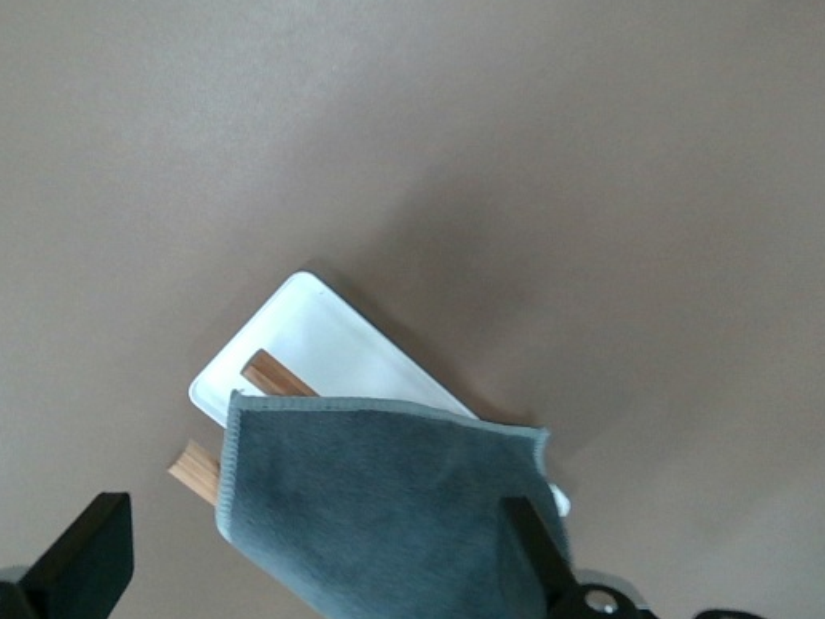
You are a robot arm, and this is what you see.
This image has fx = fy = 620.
- Along the approach vector, what's the offset from the TCP to the white tray @ (307,327) (cm)?
= 21.0
- Is my end effector aligned on the white tray @ (307,327) inside 1 cm? Reply YES or NO.
= NO
- How far does the cloth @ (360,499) sit from the gripper fingertips (cm)?
= 10.3
